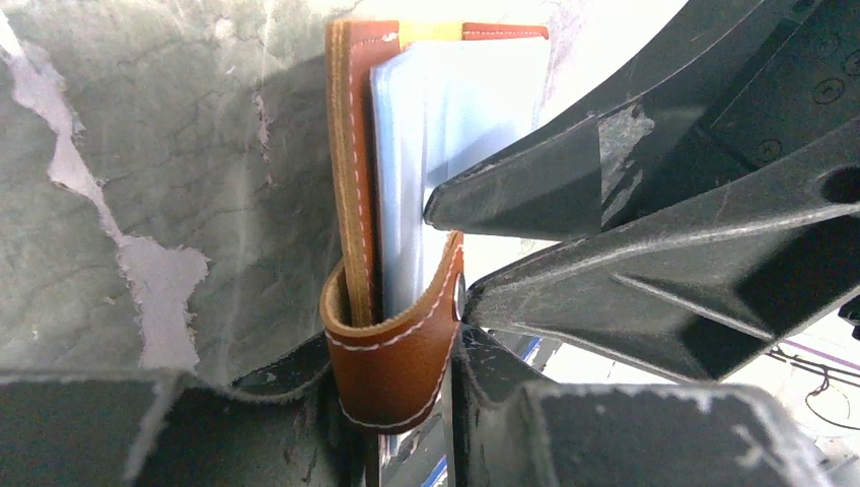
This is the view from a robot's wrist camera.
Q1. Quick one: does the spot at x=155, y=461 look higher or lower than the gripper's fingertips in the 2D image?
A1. lower

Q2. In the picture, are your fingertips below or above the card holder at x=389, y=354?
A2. above

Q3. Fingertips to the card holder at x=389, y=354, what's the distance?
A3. 6.6 cm

